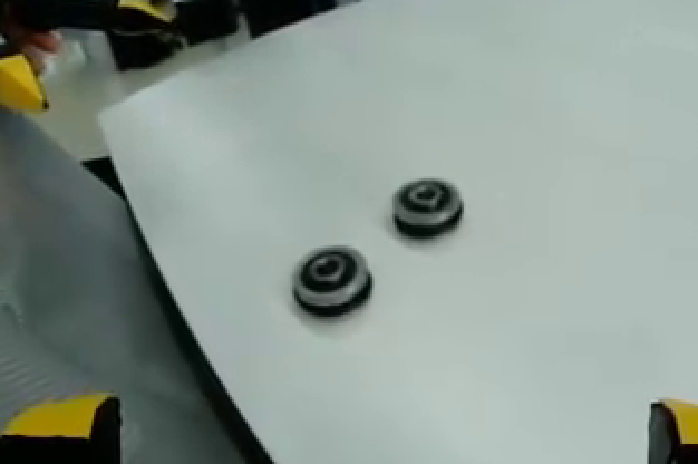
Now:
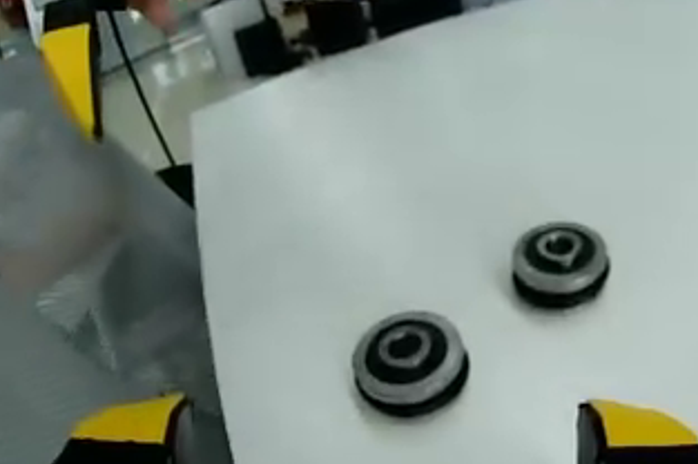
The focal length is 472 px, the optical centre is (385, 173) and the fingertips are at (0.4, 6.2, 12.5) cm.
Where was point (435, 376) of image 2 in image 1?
[350, 286]
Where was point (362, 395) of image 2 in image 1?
[298, 302]
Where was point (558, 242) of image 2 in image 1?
[425, 192]
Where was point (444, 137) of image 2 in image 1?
[329, 120]
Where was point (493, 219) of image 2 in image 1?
[370, 178]
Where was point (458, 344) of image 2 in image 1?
[363, 265]
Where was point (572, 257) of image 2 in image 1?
[435, 202]
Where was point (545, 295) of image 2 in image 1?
[417, 228]
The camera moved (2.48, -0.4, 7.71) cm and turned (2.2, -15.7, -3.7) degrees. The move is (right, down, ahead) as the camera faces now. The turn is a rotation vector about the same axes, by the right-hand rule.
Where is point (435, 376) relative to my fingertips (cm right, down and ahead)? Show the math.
In image 1: (350, 286)
Lens distortion: too large to triangulate
Estimated depth ~ 15.2 cm
Right of the camera ~ 1.8 cm
Down from the camera ~ 7.0 cm
From the fingertips = (right, down, depth) - fingertips = (1.8, 7.0, 15.2) - (0.4, 6.2, 12.5) = (1.4, 0.8, 2.7) cm
If I closed now, would that point be between the fingertips? no
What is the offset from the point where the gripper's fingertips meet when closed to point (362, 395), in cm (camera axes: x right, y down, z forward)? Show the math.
In image 1: (298, 302)
Lens distortion: too large to triangulate
Estimated depth ~ 16.2 cm
Right of the camera ~ -0.8 cm
Down from the camera ~ 8.3 cm
From the fingertips = (right, down, depth) - fingertips = (-0.8, 8.3, 16.2) - (0.4, 6.2, 12.5) = (-1.2, 2.1, 3.7) cm
If I closed now, would that point be between the fingertips? no
